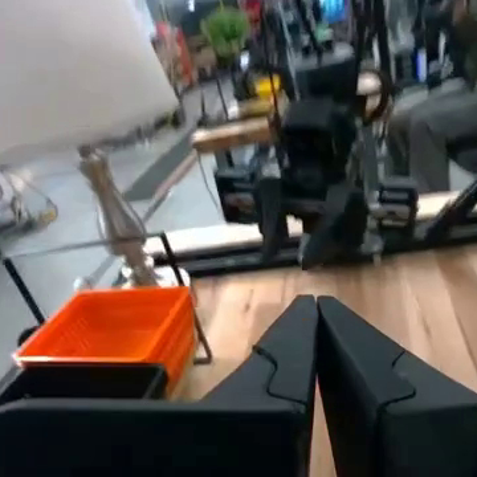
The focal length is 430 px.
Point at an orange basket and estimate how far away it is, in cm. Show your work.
Position in the image: (119, 326)
Opposite edges: (52, 318), (193, 342)
Size in pixels = √((193 − 52)² + (342 − 318)²) = 143 px
Real size ≈ 16.1 cm
Distance from the camera = focal length × real size ÷ size in pixels = 430 × 16.1 ÷ 143 = 48.4 cm
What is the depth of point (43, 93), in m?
0.410
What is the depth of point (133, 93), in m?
0.463
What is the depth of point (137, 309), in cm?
49.2
